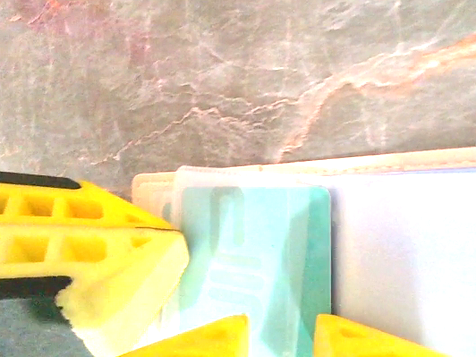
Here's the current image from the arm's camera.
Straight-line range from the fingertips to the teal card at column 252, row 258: 2.3 centimetres.
